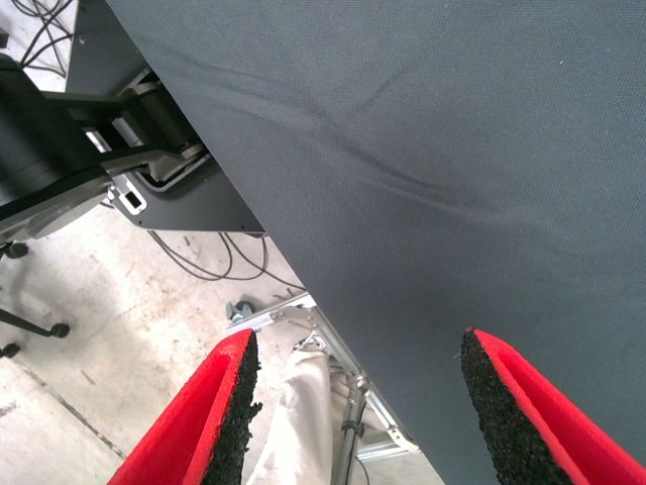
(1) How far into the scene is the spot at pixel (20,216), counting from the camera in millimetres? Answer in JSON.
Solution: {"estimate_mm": 362}
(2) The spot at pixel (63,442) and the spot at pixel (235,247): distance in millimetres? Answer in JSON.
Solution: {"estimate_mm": 1826}
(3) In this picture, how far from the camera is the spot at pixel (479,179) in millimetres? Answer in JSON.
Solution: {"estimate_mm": 182}
